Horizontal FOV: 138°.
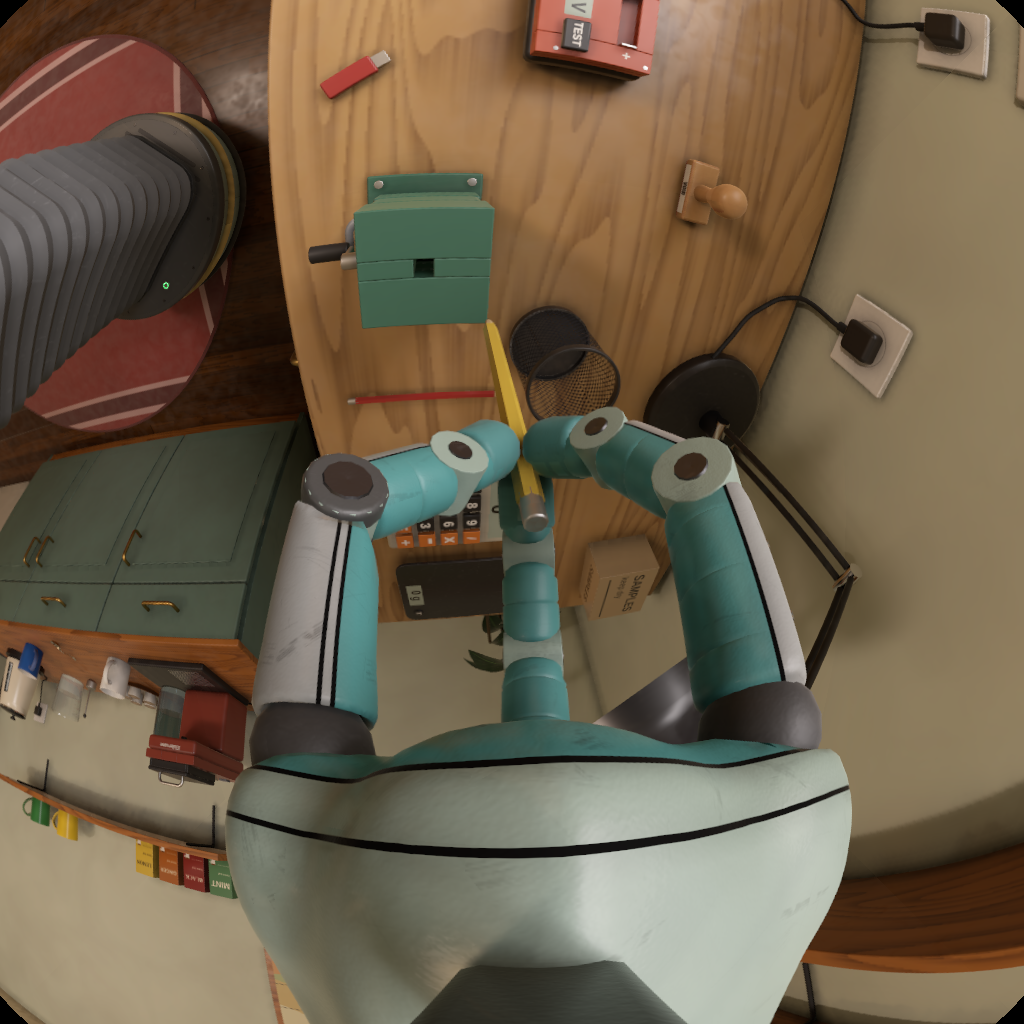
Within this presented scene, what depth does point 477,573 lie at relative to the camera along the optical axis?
65.1 centimetres

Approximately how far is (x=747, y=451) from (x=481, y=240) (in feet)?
1.21

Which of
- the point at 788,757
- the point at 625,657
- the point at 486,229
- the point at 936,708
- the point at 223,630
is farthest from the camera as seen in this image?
the point at 625,657

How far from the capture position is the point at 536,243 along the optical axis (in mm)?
326

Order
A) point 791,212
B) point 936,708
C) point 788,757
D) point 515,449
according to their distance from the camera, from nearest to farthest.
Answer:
1. point 788,757
2. point 515,449
3. point 936,708
4. point 791,212

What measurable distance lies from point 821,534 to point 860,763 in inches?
11.38

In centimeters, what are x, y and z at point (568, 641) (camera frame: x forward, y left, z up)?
(135.6, -18.7, -42.9)

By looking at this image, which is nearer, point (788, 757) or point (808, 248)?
point (788, 757)

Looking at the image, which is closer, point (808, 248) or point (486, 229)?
point (486, 229)

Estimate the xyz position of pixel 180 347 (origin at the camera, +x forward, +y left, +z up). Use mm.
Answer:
(1020, 1086, 539)

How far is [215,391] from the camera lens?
117.9 cm

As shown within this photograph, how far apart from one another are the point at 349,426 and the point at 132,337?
1289 mm

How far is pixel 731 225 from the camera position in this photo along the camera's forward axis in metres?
0.32

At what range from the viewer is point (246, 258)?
35.38 inches

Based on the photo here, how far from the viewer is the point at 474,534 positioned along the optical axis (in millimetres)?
565

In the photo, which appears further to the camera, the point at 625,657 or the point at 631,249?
the point at 625,657

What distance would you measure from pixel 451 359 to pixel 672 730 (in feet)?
1.21

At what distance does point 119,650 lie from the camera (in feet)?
2.32

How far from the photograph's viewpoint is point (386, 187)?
10.33 inches

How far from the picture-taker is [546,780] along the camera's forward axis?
2.4 cm

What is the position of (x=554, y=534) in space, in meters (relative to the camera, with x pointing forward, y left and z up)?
(0.639, -0.064, -0.034)

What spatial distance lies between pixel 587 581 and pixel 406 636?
829 mm

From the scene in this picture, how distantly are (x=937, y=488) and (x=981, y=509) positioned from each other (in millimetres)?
54
